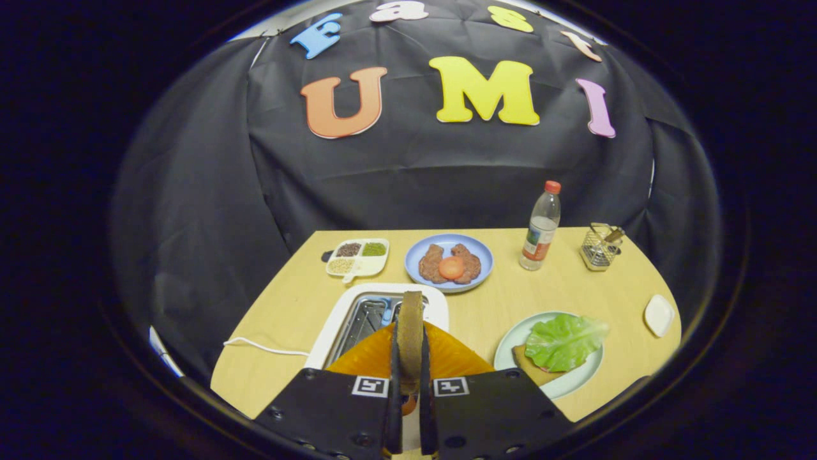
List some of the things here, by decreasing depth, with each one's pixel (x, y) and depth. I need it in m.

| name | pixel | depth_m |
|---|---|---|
| blue plate | [414, 254] | 0.538 |
| white divided tray | [359, 265] | 0.515 |
| brown meat patty | [428, 268] | 0.487 |
| brown meat patty | [472, 264] | 0.479 |
| orange tomato slice | [450, 268] | 0.465 |
| clear plastic bottle | [545, 218] | 0.376 |

